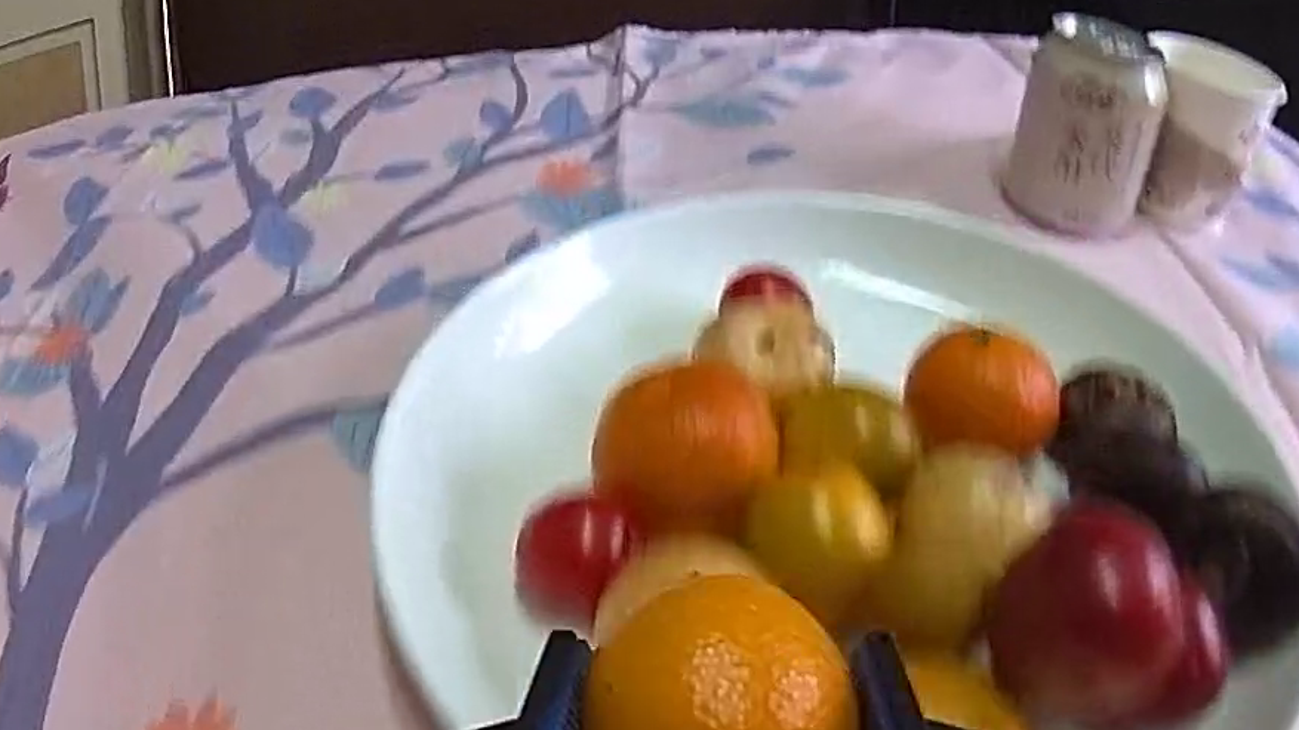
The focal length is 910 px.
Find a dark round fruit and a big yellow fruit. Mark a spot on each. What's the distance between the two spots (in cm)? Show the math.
Dark round fruit: at (1252, 553), depth: about 19.4 cm
Big yellow fruit: at (717, 705), depth: about 9.9 cm
Offset in the image plane: about 13.1 cm
Depth offset = 19.4 - 9.9 = 9.5 cm
Straight-line distance = sqrt(offset in the image plane^2 + depth offset^2) = sqrt(13.1^2 + 9.5^2) = 16.2 cm
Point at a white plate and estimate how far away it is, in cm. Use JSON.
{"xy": [495, 412], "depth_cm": 25.2}
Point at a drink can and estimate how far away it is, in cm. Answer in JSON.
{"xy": [1096, 85], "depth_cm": 34.5}
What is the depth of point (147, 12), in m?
0.811
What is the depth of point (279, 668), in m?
0.206
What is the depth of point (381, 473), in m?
0.208
